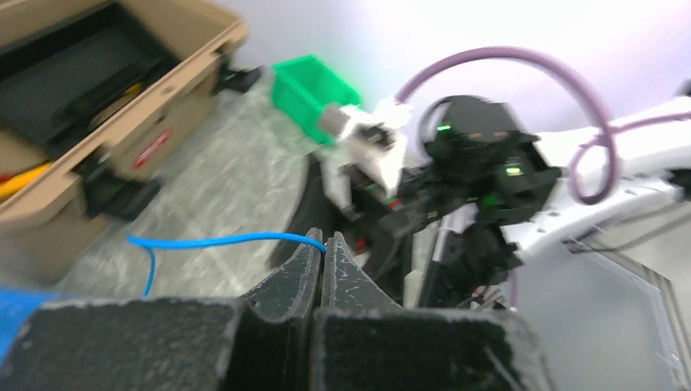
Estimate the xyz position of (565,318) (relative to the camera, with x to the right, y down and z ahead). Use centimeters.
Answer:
(40.3, 22.7, 66.5)

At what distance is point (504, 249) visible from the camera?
50.2cm

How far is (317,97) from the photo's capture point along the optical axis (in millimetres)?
794

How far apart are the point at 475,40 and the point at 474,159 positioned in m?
0.426

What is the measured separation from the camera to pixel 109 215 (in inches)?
13.99

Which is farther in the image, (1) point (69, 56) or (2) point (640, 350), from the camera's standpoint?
(2) point (640, 350)

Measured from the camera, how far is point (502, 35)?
609 millimetres

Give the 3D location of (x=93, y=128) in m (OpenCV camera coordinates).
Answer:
(-0.349, -0.093, 0.496)

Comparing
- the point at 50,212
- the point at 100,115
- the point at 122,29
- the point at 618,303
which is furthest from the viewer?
the point at 618,303

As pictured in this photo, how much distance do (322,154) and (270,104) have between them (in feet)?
0.508

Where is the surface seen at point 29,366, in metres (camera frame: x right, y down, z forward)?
(-0.027, 0.014, 0.030)

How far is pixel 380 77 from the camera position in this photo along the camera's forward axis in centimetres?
74.0

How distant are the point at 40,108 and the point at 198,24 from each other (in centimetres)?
25.4

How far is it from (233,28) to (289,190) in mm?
266

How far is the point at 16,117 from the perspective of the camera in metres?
0.447

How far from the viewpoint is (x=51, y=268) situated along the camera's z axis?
0.394m

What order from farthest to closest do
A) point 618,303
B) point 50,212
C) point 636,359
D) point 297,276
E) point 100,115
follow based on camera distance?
point 618,303 > point 636,359 > point 100,115 > point 50,212 > point 297,276

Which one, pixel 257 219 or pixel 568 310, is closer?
pixel 257 219

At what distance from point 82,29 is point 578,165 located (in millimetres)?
677

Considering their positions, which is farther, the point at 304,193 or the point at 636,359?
the point at 636,359

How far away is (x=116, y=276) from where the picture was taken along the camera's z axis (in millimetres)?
444

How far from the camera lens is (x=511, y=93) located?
26.17 inches

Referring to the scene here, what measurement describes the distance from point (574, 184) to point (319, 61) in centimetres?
55.6
